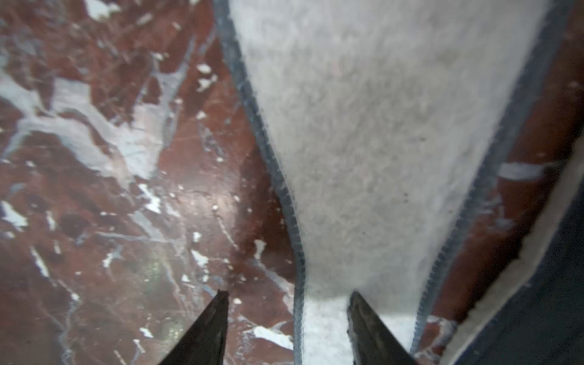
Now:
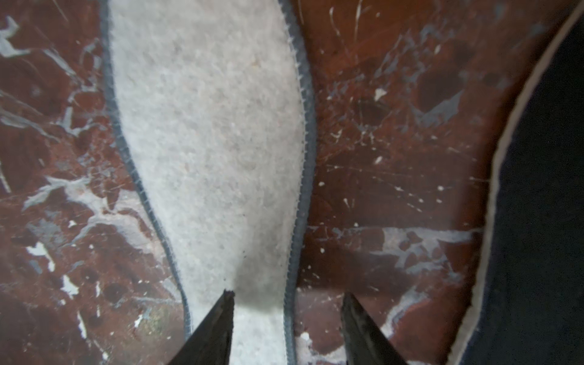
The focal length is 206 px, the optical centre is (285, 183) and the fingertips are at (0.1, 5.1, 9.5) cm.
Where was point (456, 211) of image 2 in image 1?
[532, 136]
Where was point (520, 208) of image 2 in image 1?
out of view
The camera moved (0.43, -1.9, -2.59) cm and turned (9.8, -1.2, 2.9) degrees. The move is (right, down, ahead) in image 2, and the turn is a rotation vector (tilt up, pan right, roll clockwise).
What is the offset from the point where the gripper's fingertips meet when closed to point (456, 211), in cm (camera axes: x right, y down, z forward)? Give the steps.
Match in image 1: (532, 136)
Lens distortion: small
Without the rotation = (532, 136) rotated by (-9.8, 1.2, -2.9) degrees = (533, 159)
Disparity in x = 533 - 456 = 77 px
Pixels from centre = 533 - 285 = 248 px
Depth = (focal length * move right - pixels from centre * move ahead) / disparity = (206 * 0.43 - 248 * (-2.59)) / 77 = (88.58 - (-642.32)) / 77 = 730.9 / 77 = 9.5 cm
Right of the camera = (x - centre x) * depth / focal length = (456 - 285) * 9.5 / 206 = 7.9 cm
Down from the camera = (y - centre y) * depth / focal length = (211 - 183) * 9.5 / 206 = 1.3 cm
From the fingertips = (right, down, depth) - fingertips = (7.9, 1.3, 9.5) - (0.1, 5.1, 9.5) = (7.8, -3.8, 0.0) cm
Between the fingers? no
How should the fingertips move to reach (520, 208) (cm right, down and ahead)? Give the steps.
Match in image 1: out of view, so can't triangulate
Depth by eye: about 8.3 cm
Right of the camera = (x - centre x) * depth / focal length = (520 - 285) * 8.3 / 206 = 9.5 cm
Down from the camera = (y - centre y) * depth / focal length = (208 - 183) * 8.3 / 206 = 1.0 cm
From the fingertips = (right, down, depth) - fingertips = (9.5, 1.0, 8.3) - (0.1, 5.1, 9.5) = (9.4, -4.1, -1.2) cm
Between the fingers? no
